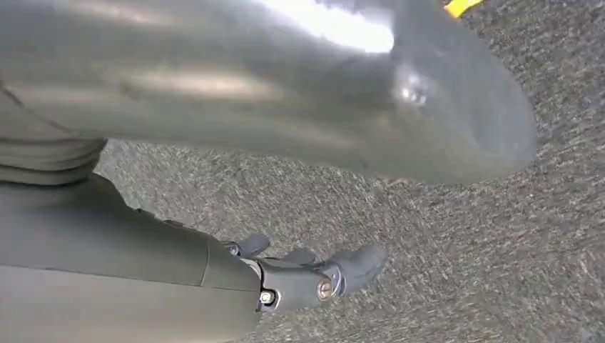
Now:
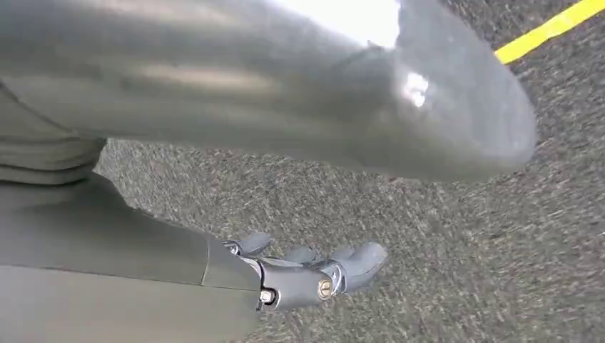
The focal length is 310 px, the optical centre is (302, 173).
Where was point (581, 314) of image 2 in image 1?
out of view
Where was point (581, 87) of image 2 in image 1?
out of view
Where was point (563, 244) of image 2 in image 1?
out of view
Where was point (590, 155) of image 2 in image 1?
out of view
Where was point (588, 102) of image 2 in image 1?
out of view
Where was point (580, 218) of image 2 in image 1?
out of view
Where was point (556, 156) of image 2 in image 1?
out of view
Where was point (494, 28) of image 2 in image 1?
out of view
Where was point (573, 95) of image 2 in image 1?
out of view
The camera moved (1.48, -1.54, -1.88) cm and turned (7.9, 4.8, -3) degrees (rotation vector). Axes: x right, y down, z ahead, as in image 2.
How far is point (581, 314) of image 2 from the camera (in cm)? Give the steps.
Match in image 1: out of view, so can't triangulate
Depth by eye ≈ 56.2 cm
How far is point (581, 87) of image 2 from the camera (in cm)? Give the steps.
Match in image 1: out of view, so can't triangulate
Depth by eye ≈ 52.7 cm
